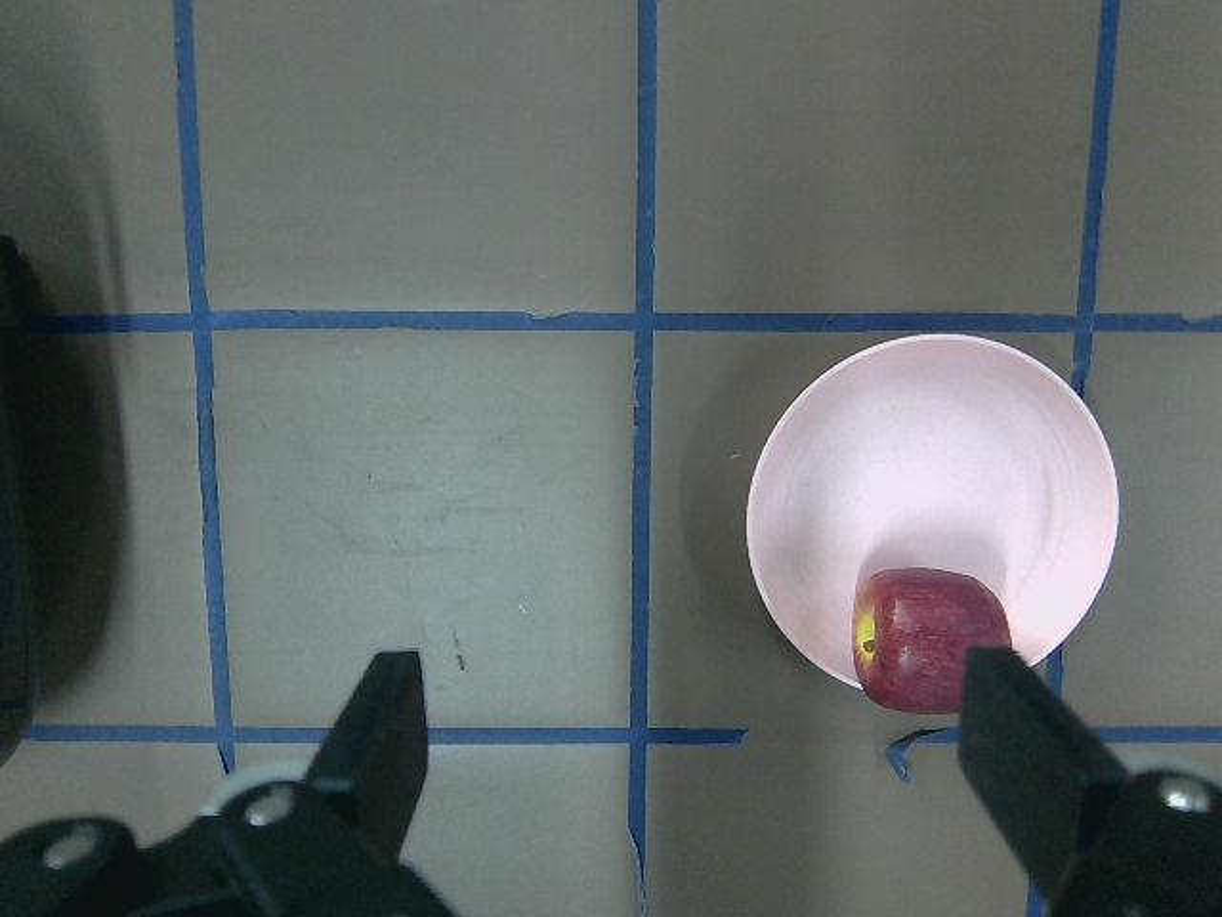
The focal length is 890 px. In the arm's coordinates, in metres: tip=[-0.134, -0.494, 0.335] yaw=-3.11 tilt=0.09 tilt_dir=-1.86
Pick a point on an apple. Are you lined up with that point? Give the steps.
Apple: at (928, 639)
Where the gripper would land: (644, 452)
Error right in the image ≈ 0.133 m
Error up in the image ≈ -0.083 m
Image right, in the arm's axes = (cos(yaw), sin(yaw)) = (cos(-3.11), sin(-3.11)) = (-1.000, -0.032)
Image up, in the arm's axes = (-sin(yaw), cos(yaw)) = (0.032, -1.000)
Move = error right × image right + error up × image up = 0.133 × (-1.000, -0.032) + (-0.083) × (0.032, -1.000) = (-0.136, 0.079) m
Target = tip + move = (-0.134, -0.494) + (-0.136, 0.079) = (-0.270, -0.415) m
Distance to move = √((-0.136)² + 0.079²) = 0.157 m
Lined up (within 0.02 m)? 0.157 ≥ 0.02, so no
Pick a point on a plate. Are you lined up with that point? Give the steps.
Plate: at (936, 461)
Where the gripper would land: (644, 452)
Error right in the image ≈ 0.160 m
Error up in the image ≈ -0.007 m
Image right, in the arm's axes = (cos(yaw), sin(yaw)) = (cos(-3.11), sin(-3.11)) = (-1.000, -0.032)
Image up, in the arm's axes = (-sin(yaw), cos(yaw)) = (0.032, -1.000)
Move = error right × image right + error up × image up = 0.160 × (-1.000, -0.032) + (-0.007) × (0.032, -1.000) = (-0.160, 0.002) m
Target = tip + move = (-0.134, -0.494) + (-0.160, 0.002) = (-0.294, -0.492) m
Distance to move = √((-0.160)² + 0.002²) = 0.160 m
Lined up (within 0.02 m)? 0.160 ≥ 0.02, so no
